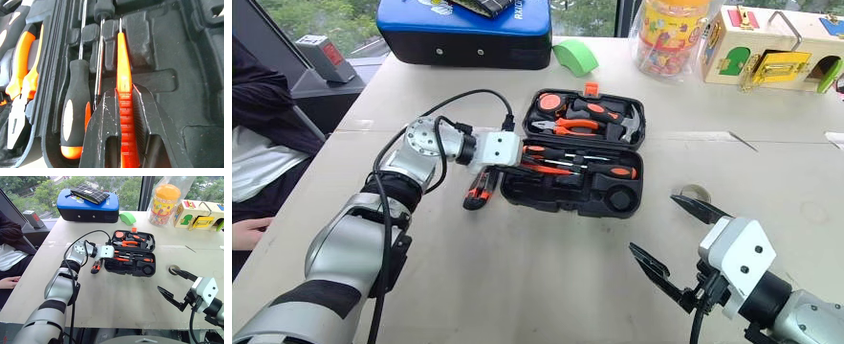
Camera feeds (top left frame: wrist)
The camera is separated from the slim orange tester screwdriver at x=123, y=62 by 4 in.
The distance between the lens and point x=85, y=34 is 5 in.
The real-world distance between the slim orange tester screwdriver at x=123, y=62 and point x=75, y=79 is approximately 2 in.
